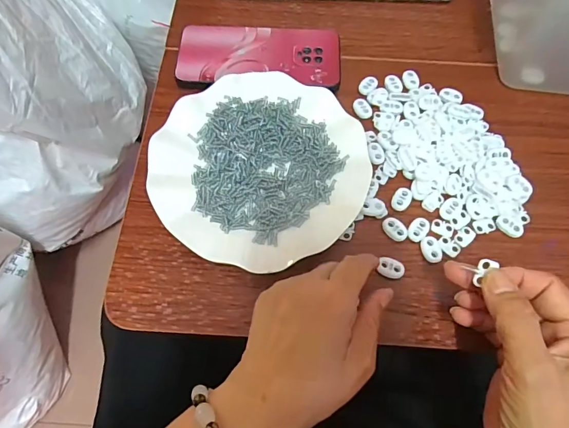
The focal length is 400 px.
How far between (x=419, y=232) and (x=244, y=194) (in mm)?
152

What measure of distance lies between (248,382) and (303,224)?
136 millimetres

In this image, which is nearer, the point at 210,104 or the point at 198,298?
the point at 198,298

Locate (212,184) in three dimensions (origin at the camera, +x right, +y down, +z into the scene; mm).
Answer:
(-62, -25, 345)

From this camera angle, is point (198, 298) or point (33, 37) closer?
point (198, 298)

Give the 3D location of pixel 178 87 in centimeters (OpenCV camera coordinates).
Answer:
(-10.7, -12.8, 40.2)

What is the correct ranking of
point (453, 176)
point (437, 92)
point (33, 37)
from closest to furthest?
point (453, 176) → point (437, 92) → point (33, 37)

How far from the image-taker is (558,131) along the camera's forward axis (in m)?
0.389

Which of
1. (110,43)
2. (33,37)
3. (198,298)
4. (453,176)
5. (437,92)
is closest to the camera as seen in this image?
(198,298)

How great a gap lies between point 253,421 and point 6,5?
0.578 meters

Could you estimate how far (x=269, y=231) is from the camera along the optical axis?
1.074 feet

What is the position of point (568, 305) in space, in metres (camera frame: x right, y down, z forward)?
(0.174, 0.056, 0.243)

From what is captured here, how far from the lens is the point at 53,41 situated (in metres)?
0.554

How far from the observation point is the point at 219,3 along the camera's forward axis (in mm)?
459

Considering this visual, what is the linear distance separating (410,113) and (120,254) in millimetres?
293

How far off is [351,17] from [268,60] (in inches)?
5.09

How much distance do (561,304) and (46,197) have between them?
688 millimetres

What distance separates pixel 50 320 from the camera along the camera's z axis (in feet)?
2.348

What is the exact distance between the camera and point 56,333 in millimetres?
741

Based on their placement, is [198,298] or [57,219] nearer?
[198,298]

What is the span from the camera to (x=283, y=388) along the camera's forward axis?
0.225 metres

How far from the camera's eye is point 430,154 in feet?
1.178

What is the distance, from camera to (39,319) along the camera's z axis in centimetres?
68.6
